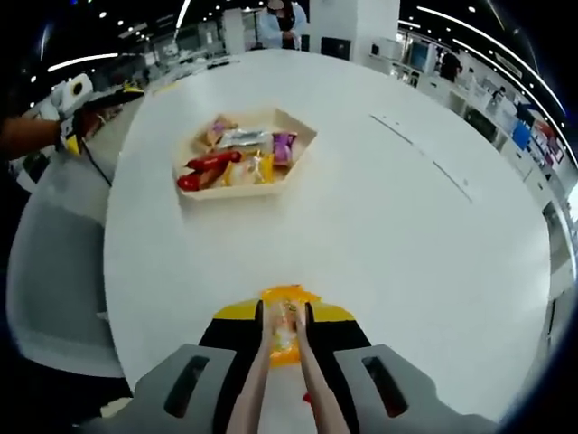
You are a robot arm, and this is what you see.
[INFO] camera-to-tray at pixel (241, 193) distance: 20.9 cm
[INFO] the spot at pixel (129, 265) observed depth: 18.1 cm
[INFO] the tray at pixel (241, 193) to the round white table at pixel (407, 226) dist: 20.4 cm
